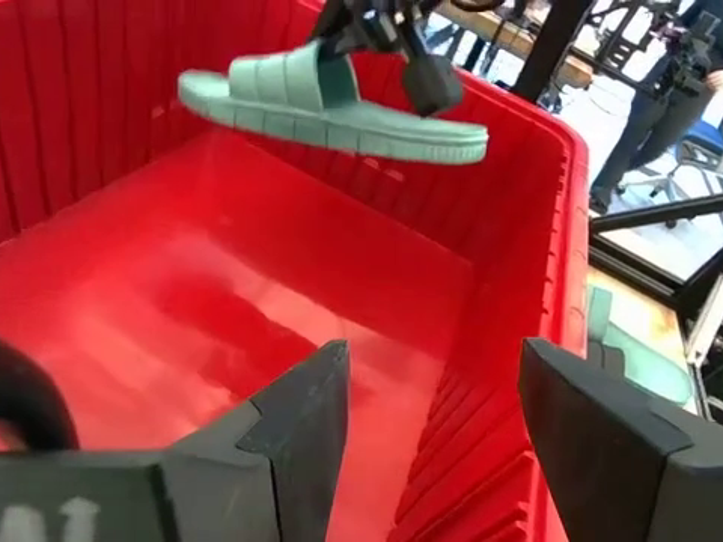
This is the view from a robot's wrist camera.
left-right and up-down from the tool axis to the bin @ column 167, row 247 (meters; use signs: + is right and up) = [-0.23, -0.08]
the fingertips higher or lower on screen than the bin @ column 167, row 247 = lower
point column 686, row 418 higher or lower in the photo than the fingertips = lower
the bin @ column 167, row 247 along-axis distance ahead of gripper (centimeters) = 35
